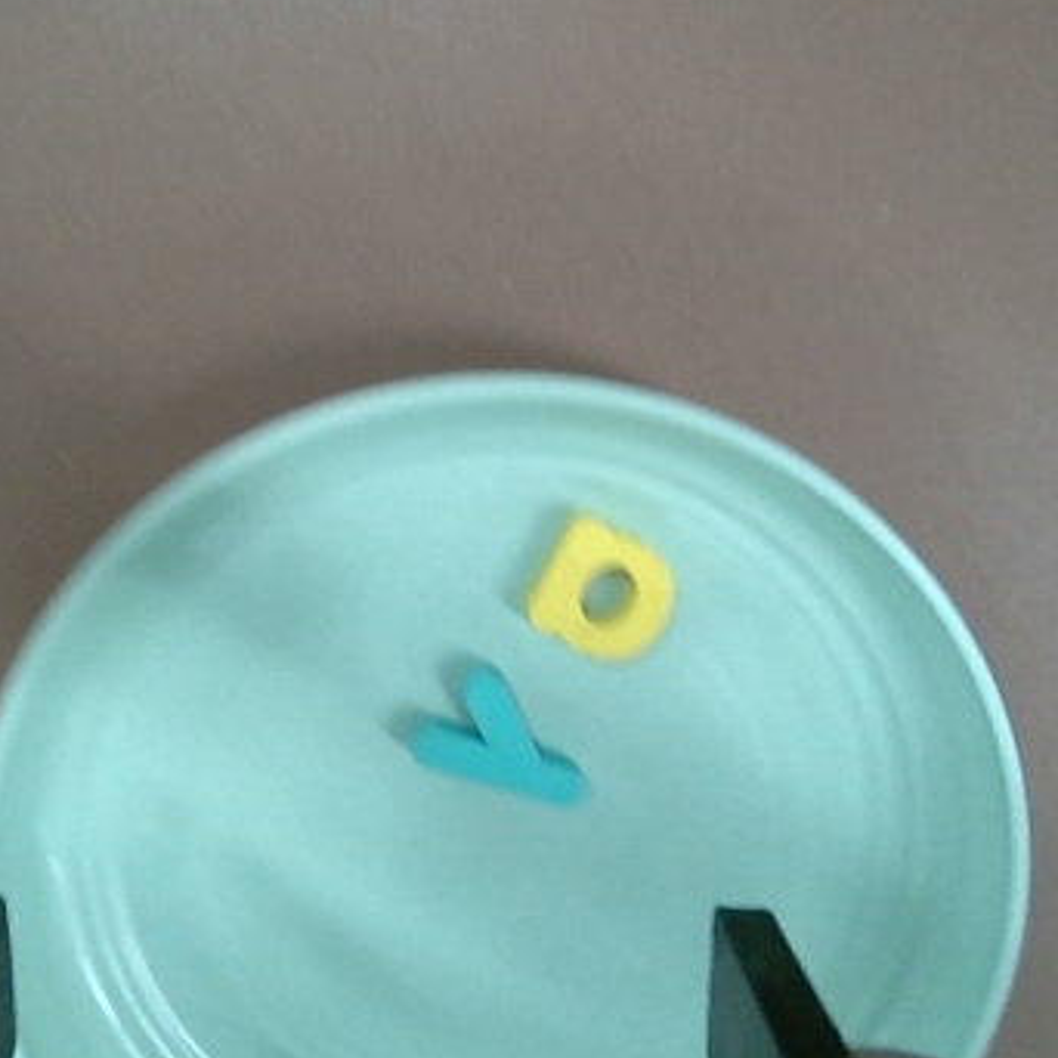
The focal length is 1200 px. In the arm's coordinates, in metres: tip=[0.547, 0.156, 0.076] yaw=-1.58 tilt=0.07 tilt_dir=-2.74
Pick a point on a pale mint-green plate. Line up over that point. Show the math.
Pale mint-green plate: at (341, 988)
Where the gripper would land: (381, 735)
Error right in the image ≈ -0.009 m
Error up in the image ≈ -0.056 m
Image right, in the arm's axes = (cos(yaw), sin(yaw)) = (cos(-1.58), sin(-1.58)) = (-0.009, -1.000)
Image up, in the arm's axes = (-sin(yaw), cos(yaw)) = (1.000, -0.009)
Move = error right * image right + error up * image up = -0.009 * (-0.009, -1.000) + (-0.056) * (1.000, -0.009) = (-0.056, 0.010) m
Target = tip + move = (0.547, 0.156) + (-0.056, 0.010) = (0.491, 0.166) m
Length of the move = sqrt((-0.056)^2 + 0.010^2) = 0.057 m
Lined up before the move (within 0.02 m)? 0.057 >= 0.02, so no
